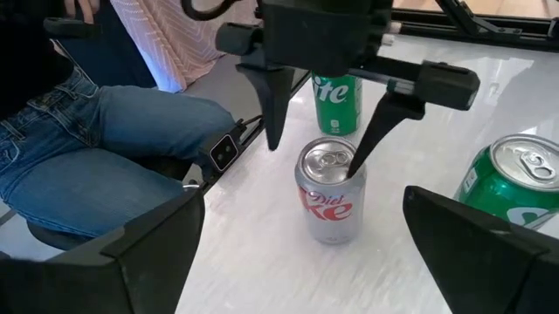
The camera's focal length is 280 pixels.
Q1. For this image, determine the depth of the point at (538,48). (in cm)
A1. approximately 46.6 centimetres

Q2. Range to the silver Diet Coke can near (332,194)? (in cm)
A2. approximately 24.2 centimetres

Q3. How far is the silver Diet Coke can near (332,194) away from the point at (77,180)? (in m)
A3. approximately 0.594 metres

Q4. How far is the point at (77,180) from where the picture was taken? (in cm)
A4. approximately 59.9 centimetres

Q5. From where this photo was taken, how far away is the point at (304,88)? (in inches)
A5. approximately 20.5 inches

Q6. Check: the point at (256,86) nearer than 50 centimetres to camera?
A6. yes

